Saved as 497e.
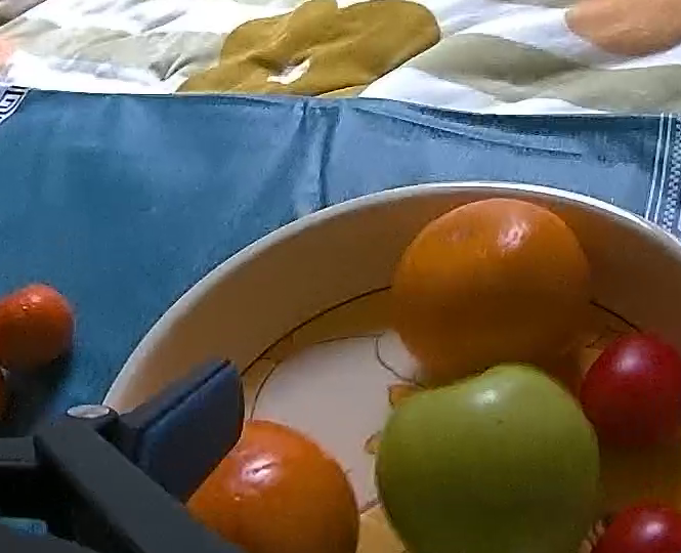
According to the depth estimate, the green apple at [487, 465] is 16.4 cm from the camera.
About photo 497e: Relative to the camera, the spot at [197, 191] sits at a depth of 34.7 cm.
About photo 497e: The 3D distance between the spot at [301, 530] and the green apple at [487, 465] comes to 4.6 cm.
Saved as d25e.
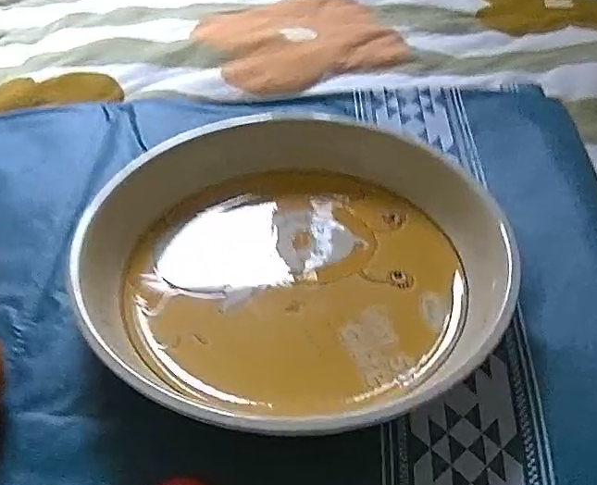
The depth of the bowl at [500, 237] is 31.0 cm.
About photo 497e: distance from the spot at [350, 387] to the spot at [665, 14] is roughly 57.2 cm
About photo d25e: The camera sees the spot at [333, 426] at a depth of 23.4 cm.
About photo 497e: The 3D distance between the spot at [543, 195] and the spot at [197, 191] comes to 17.2 cm.
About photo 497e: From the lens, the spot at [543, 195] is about 23.5 cm away.
